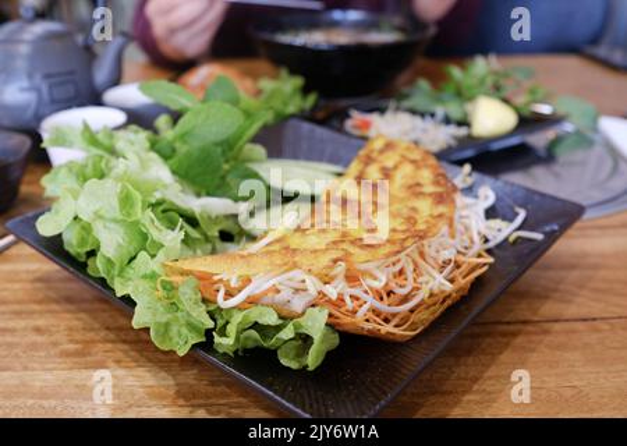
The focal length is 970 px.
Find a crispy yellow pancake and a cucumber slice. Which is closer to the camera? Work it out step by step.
Crispy yellow pancake: at (349, 243), depth ≈ 56.4 cm
Cucumber slice: at (294, 176), depth ≈ 70.3 cm
Comparison: 56.4 < 70.3
Closer: crispy yellow pancake
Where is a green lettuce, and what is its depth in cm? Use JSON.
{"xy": [167, 226], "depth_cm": 61.8}
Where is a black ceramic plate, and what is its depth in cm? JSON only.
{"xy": [358, 358], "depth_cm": 54.0}
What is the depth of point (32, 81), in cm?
82.7
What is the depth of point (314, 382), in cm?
52.0
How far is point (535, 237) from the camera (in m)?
0.65
